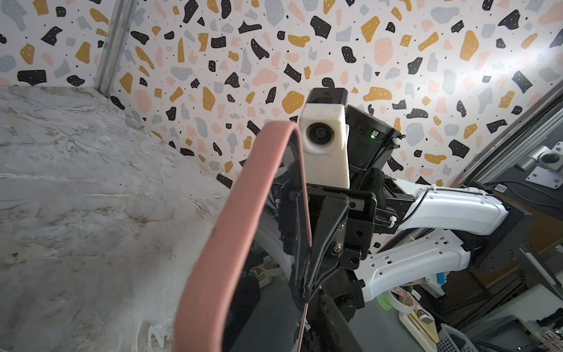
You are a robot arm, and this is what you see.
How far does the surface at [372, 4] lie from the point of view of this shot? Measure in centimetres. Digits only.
57.5
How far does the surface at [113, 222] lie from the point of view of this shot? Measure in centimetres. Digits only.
35.8
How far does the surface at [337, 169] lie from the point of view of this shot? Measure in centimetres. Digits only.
19.1
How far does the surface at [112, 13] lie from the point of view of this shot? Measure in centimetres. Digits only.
58.1
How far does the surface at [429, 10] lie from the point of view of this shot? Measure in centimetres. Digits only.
57.1
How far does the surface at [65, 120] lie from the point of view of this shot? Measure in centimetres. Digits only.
46.3
